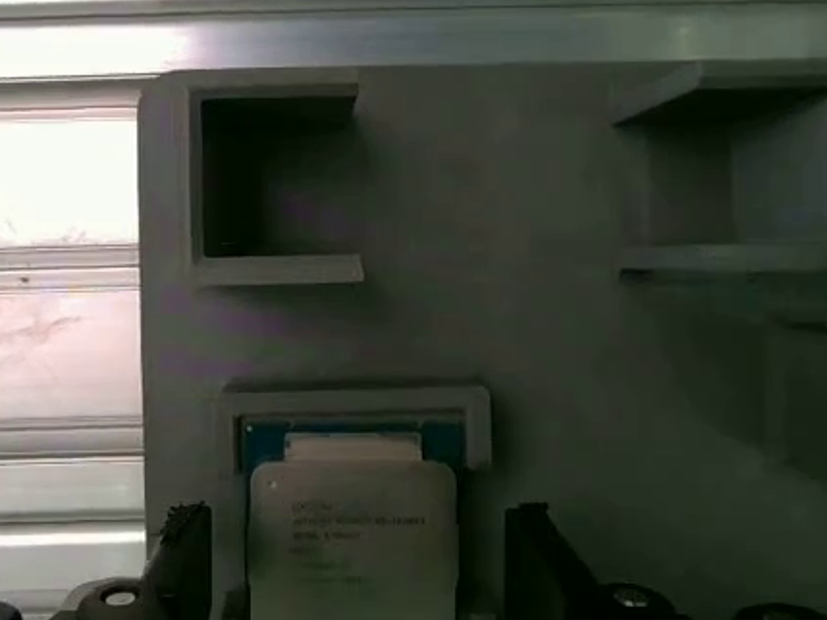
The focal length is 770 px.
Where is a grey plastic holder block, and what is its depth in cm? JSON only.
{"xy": [758, 162], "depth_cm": 16.2}
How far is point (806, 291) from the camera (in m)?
0.174
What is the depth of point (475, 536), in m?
0.171
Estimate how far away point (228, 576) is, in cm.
16.0
